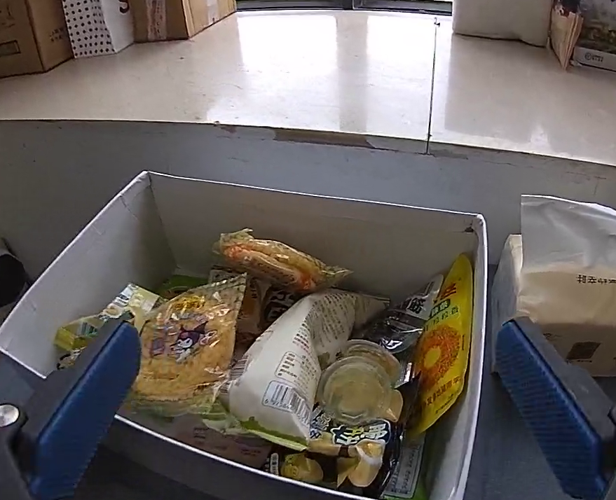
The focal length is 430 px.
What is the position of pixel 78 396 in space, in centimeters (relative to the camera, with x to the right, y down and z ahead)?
(-4.9, 3.3, 8.1)

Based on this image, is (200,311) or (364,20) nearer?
(200,311)

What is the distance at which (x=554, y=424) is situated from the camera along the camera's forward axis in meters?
0.08

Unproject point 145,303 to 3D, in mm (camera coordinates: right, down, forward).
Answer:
(-123, 43, 310)

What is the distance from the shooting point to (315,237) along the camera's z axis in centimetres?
34.2

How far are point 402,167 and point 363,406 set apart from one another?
8.39 inches

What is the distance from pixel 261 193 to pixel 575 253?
246 millimetres

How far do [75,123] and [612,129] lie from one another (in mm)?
615

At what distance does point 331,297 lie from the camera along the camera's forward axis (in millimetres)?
324

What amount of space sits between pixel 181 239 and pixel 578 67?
58.0cm

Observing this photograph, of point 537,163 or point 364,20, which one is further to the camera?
point 364,20

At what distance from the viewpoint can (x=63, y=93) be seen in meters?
0.53

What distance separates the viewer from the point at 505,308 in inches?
12.18

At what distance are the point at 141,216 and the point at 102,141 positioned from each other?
0.16 meters

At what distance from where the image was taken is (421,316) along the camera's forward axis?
0.31 metres

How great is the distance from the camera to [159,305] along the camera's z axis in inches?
11.74

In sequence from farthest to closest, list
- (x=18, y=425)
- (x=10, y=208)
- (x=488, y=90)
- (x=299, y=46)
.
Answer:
1. (x=10, y=208)
2. (x=299, y=46)
3. (x=488, y=90)
4. (x=18, y=425)

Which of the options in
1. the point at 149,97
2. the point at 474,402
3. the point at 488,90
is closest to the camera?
the point at 474,402

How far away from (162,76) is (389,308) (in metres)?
0.42

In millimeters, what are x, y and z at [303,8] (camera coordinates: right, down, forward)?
(-12, -500, 795)

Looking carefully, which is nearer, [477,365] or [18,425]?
[18,425]

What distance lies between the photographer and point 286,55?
1.812ft

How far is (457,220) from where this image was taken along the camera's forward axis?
295 millimetres
